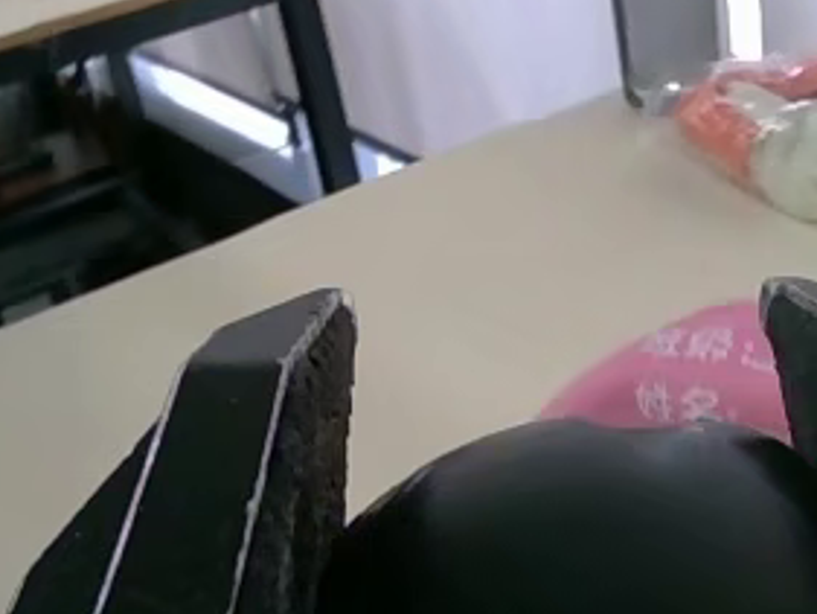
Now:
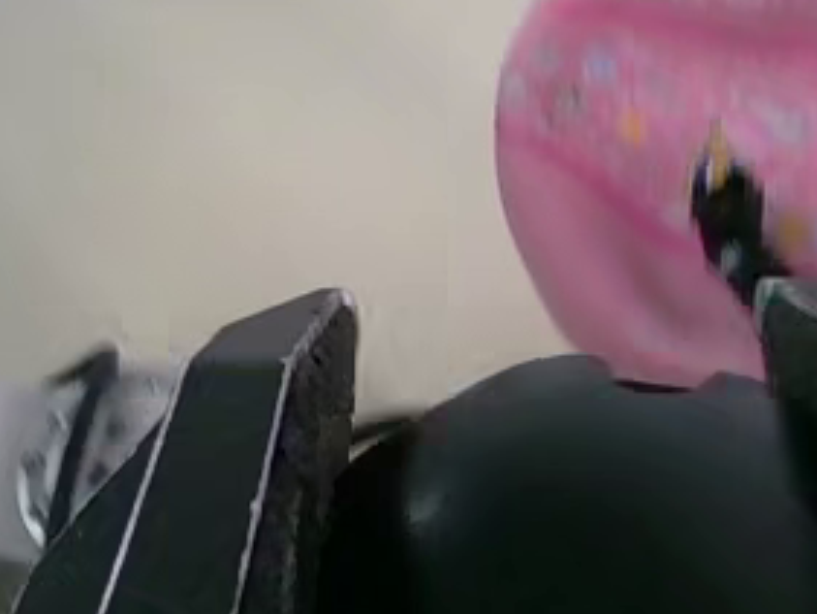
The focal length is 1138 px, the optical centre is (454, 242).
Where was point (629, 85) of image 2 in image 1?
hidden
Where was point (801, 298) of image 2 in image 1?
on the gripper
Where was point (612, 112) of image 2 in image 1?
hidden
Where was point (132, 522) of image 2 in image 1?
on the gripper
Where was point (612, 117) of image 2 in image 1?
hidden
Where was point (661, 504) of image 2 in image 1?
on the gripper
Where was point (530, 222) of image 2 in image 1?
out of view
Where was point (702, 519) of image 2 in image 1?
on the gripper
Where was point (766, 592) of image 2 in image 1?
on the gripper
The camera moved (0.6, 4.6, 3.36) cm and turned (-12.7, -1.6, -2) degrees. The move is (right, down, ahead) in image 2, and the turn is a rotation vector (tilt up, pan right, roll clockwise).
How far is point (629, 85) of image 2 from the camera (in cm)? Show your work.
In image 1: hidden, so can't triangulate
Depth by eye ≈ 32.9 cm
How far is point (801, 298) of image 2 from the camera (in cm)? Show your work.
In image 1: it moves with the camera, so can't triangulate
Depth by eye ≈ 9.2 cm
